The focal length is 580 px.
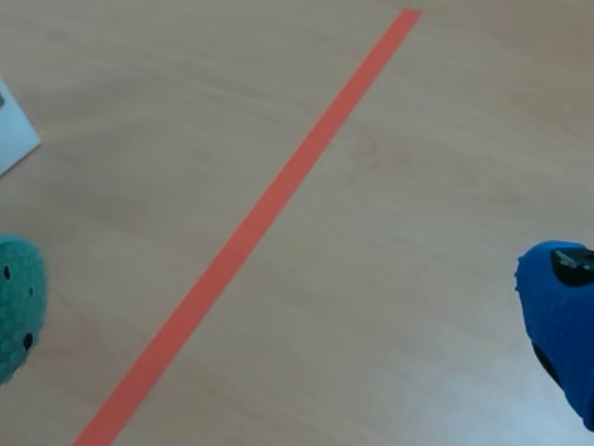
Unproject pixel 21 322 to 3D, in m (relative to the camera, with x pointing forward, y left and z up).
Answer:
(0.106, 0.049, -0.018)

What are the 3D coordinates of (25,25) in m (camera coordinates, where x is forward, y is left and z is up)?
(0.620, 0.278, 0.202)

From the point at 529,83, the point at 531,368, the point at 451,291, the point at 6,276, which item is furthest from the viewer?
the point at 529,83

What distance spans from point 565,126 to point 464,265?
0.17 m

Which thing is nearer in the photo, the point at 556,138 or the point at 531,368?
the point at 531,368

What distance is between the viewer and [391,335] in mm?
359

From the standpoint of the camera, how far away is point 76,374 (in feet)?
1.19

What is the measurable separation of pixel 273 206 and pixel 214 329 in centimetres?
10.7

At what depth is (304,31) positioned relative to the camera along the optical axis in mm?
571

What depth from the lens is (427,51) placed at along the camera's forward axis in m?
0.54

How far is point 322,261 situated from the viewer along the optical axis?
1.308 feet

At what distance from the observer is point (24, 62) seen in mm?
577

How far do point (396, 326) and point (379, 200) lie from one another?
0.345 ft

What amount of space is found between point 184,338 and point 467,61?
13.77 inches

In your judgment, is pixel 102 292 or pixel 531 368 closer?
pixel 531 368

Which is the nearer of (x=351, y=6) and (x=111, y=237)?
(x=111, y=237)

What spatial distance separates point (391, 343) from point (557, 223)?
0.506 ft

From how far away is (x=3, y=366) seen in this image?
0.10 m

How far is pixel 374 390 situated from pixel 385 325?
0.147 ft

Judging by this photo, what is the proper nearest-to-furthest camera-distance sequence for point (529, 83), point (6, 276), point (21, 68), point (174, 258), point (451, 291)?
point (6, 276) < point (451, 291) < point (174, 258) < point (529, 83) < point (21, 68)

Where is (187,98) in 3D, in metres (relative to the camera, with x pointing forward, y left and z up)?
(0.522, 0.096, 0.109)

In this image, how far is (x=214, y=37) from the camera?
578 millimetres

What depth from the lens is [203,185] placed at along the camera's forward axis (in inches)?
17.86
